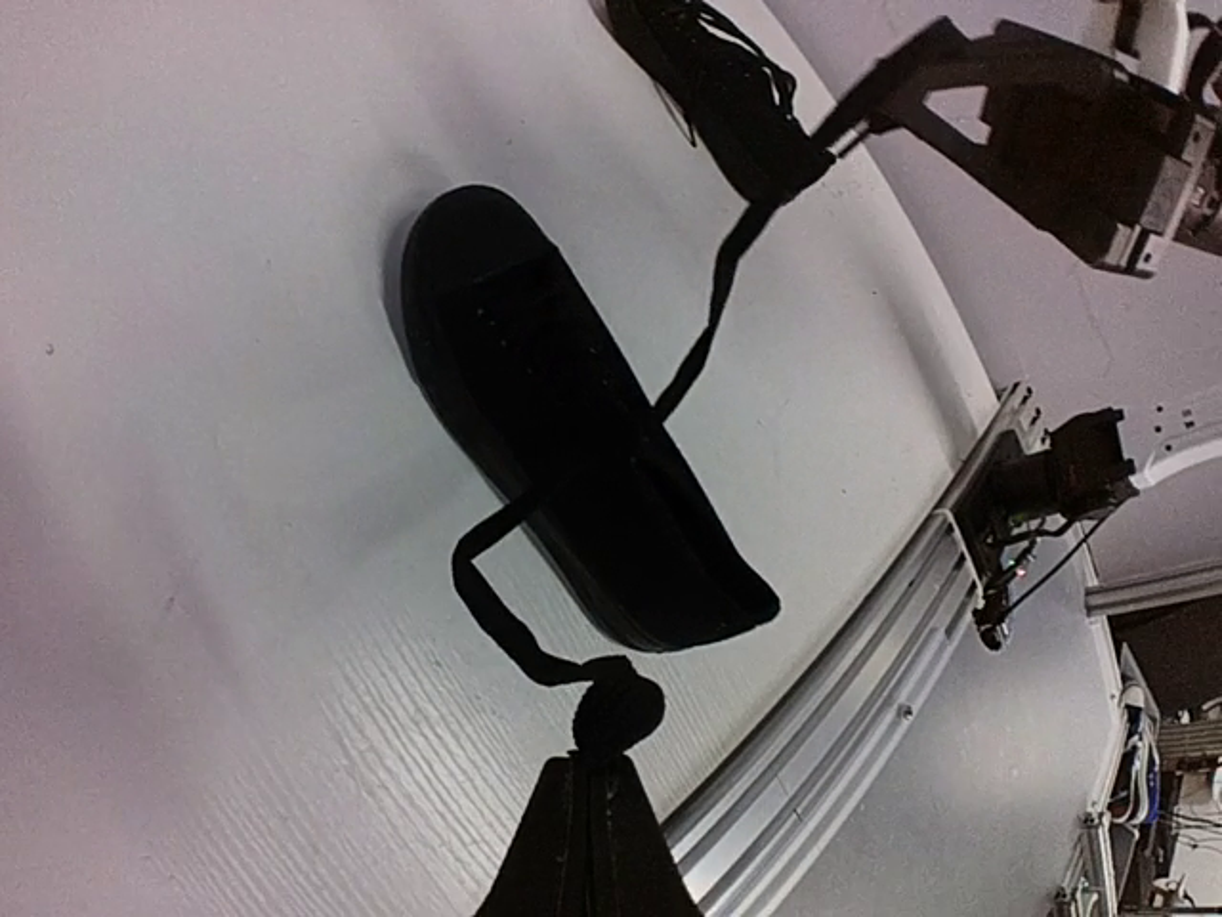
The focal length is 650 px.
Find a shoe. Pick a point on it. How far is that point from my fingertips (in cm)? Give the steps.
Where the fingertips would meet: pixel (597, 775), depth ~ 9.4 cm
Shoe: pixel (524, 373), depth ~ 27.9 cm
Ahead = object depth - fingertip depth = 27.9 - 9.4 = 18.5 cm
Right of the fingertips ~ -3.1 cm
Down from the fingertips ~ -8.4 cm
Total distance = sqrt(ahead**2 + right**2 + down**2) = sqrt(18.5**2 + (-3.1)**2 + (-8.4)**2) = 20.6 cm
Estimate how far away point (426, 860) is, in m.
0.233
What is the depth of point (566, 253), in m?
0.363
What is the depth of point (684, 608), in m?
0.279
